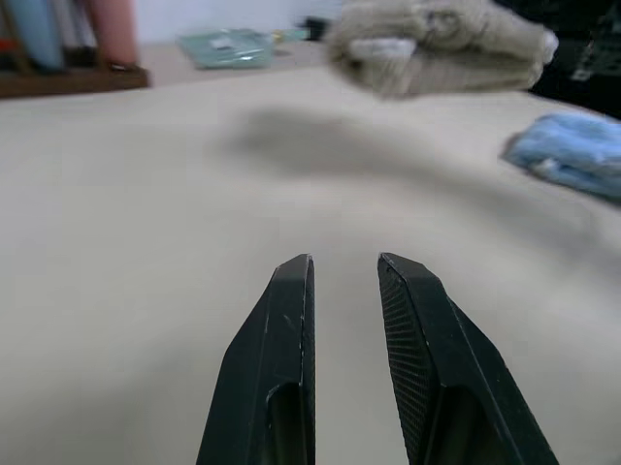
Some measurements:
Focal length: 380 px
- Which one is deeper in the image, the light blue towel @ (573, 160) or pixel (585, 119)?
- Pixel (585, 119) is farther.
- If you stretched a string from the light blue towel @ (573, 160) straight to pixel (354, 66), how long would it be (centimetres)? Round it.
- Just about 25 cm.
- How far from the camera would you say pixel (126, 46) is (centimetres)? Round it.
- The camera is 43 cm from pixel (126, 46).
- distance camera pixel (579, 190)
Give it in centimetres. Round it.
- It's about 38 cm away.
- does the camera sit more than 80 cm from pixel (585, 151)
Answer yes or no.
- no
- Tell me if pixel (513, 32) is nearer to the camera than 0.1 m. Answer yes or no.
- no
